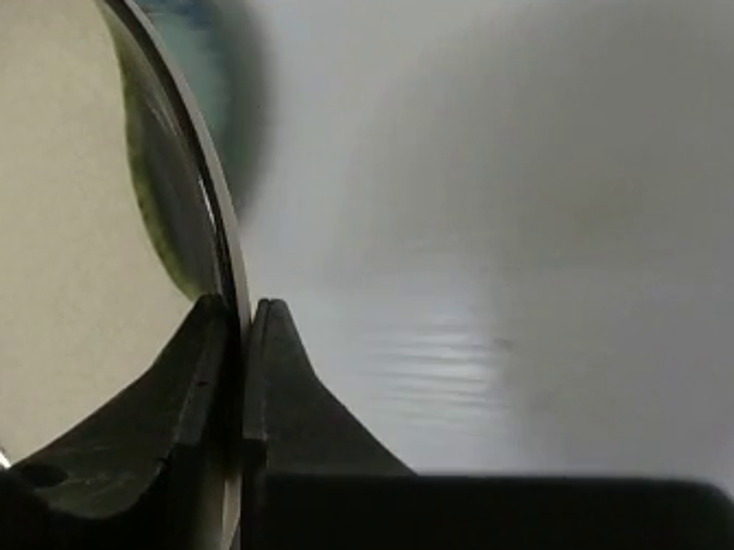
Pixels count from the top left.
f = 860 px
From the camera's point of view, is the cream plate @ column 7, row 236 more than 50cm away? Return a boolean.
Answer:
False
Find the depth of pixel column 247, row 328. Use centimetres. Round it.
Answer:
Approx. 13cm
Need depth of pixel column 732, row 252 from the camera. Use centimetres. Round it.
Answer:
Approx. 23cm
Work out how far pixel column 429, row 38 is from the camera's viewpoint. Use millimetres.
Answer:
Approx. 295mm
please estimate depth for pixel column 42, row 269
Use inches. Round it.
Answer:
Approx. 8in
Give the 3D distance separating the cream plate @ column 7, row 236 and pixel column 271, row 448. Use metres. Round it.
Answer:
Approx. 0.14m
